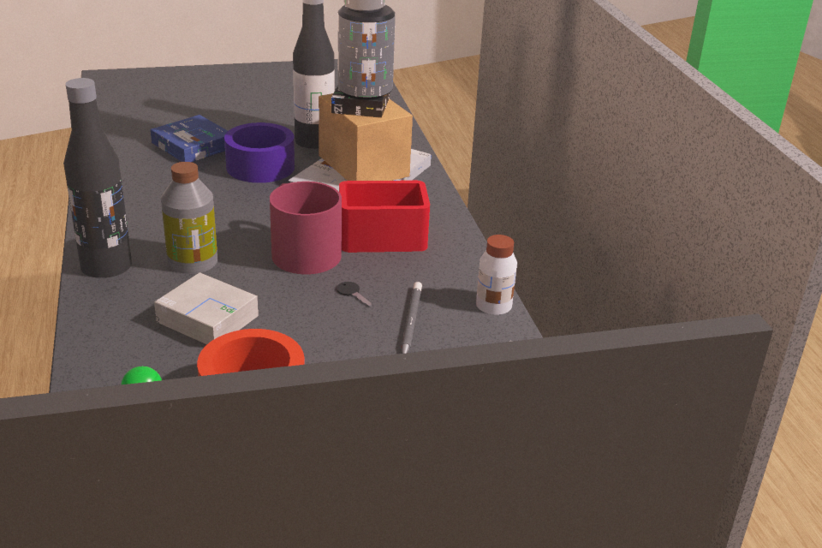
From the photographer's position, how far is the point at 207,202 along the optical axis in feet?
3.782

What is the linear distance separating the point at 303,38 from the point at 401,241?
0.368 meters

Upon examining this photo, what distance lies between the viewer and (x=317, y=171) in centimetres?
138.6

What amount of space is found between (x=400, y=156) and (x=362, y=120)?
79 mm

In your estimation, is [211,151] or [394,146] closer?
[394,146]

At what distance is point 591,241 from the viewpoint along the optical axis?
145.0cm

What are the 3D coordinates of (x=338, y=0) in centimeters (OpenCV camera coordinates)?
(-28.1, -106.3, 385.8)

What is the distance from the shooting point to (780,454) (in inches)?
88.47

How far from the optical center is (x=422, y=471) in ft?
2.227

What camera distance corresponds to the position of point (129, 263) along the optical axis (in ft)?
3.903

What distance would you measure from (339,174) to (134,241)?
0.301 metres

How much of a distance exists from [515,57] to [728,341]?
3.600 ft

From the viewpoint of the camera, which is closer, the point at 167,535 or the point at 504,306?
the point at 167,535

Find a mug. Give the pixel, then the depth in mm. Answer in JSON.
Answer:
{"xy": [306, 233], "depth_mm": 1165}

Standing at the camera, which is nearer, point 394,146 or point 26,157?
point 394,146

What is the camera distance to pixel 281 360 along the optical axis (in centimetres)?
100.9

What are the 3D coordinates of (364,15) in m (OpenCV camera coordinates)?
(-0.059, -0.327, 1.257)

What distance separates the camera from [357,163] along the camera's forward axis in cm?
132.7
